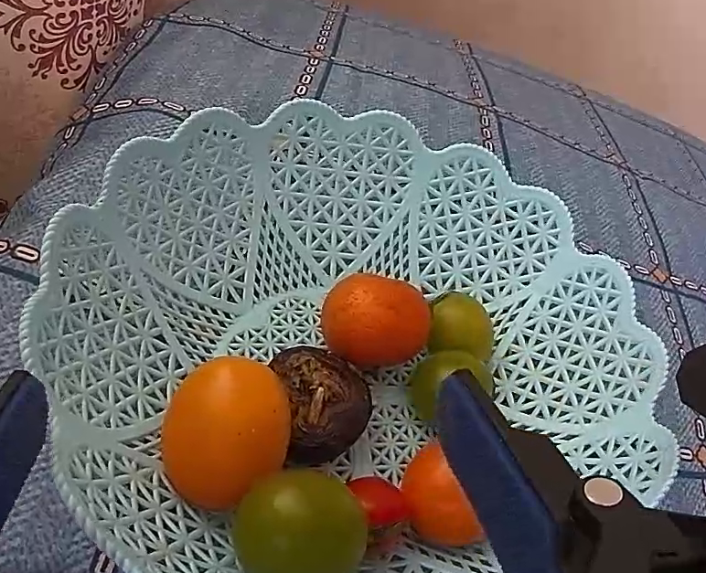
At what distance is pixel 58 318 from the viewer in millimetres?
141

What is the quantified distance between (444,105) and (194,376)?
0.291 meters

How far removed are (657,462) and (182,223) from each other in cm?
19.1

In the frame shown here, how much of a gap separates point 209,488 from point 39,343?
2.30 inches

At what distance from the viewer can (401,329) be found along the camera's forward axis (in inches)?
7.60

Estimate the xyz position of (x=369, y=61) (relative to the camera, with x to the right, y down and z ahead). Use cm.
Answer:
(1.7, -16.6, 39.6)

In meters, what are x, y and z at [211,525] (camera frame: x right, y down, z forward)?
(-0.037, 0.068, 0.145)

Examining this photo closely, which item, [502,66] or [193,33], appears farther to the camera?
[502,66]

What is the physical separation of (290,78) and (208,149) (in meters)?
0.164

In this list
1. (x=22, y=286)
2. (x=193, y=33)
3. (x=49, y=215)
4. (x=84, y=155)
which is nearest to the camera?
(x=22, y=286)

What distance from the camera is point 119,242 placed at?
17.5cm

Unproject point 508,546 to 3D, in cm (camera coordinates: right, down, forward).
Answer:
(2.7, 4.3, 8.5)

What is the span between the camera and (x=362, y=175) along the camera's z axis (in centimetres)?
24.5

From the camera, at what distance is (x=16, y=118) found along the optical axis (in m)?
0.319

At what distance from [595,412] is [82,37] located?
354 mm

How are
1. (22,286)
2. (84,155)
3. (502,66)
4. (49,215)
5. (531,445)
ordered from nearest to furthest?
1. (531,445)
2. (22,286)
3. (49,215)
4. (84,155)
5. (502,66)

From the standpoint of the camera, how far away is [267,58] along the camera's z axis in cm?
36.0

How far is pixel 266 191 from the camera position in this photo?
0.749 feet

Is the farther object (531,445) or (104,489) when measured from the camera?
(104,489)

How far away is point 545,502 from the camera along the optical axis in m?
0.079

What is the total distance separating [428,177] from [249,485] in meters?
0.158

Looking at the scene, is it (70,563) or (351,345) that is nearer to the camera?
(70,563)

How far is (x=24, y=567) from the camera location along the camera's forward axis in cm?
12.9
